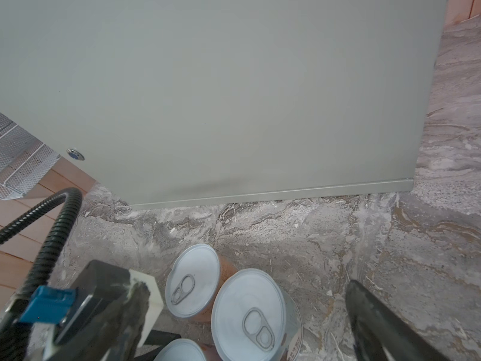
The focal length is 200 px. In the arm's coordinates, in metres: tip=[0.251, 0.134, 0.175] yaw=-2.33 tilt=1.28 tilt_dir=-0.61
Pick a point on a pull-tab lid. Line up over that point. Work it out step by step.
Pull-tab lid: at (248, 317)
Spot straight below the gripper: (317, 341)
Gap right in the picture ≈ -0.046 m
Gap up in the picture ≈ 0.013 m
Picture right, in the arm's axes = (cos(yaw), sin(yaw)) = (cos(-2.33), sin(-2.33)) = (-0.688, -0.725)
Picture up, in the arm's axes = (-sin(yaw), cos(yaw)) = (0.725, -0.688)
Move = gap right · picture right + gap up · picture up = -0.046 · (-0.688, -0.725) + 0.013 · (0.725, -0.688) = (0.041, 0.024) m
Target = tip + move = (0.251, 0.134) + (0.041, 0.024) = (0.292, 0.158) m
Length of the move = √(0.041² + 0.024²) = 0.048 m
Lined up before moving (within 0.02 m)? 0.048 ≥ 0.02, so no
